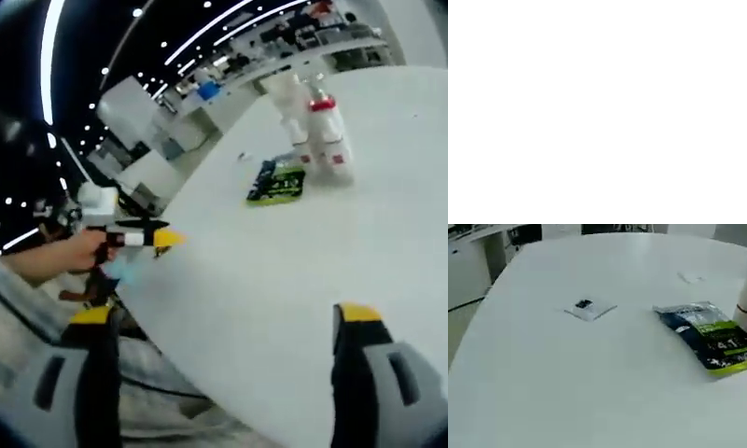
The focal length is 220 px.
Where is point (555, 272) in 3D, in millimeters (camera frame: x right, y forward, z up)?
(-105, 501, 155)

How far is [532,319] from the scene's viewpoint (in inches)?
13.30

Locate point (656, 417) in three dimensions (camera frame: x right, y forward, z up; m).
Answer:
(0.053, 0.182, -0.075)

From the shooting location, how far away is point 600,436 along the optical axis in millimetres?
174

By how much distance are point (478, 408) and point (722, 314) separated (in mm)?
377

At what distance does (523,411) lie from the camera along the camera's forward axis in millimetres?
202

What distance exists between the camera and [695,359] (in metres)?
0.238

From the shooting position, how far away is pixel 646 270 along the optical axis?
1.564 feet

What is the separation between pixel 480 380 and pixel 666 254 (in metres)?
0.580

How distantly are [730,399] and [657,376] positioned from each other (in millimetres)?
84

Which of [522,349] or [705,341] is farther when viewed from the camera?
[522,349]

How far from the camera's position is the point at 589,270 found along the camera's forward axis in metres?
0.490

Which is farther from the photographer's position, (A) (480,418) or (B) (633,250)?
(B) (633,250)

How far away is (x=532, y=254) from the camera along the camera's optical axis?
68.8 cm

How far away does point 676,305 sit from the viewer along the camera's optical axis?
337 millimetres

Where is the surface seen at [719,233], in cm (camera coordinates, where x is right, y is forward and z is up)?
(179.4, 281.4, 178.3)

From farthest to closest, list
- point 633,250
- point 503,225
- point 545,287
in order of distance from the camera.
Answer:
point 503,225 > point 633,250 > point 545,287

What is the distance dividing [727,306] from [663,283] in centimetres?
13.3

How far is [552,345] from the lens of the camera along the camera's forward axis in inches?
11.00

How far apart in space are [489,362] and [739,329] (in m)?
0.363

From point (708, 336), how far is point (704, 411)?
0.123 m

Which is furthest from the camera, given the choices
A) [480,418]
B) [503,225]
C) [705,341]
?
[503,225]

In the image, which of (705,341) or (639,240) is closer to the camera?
(705,341)
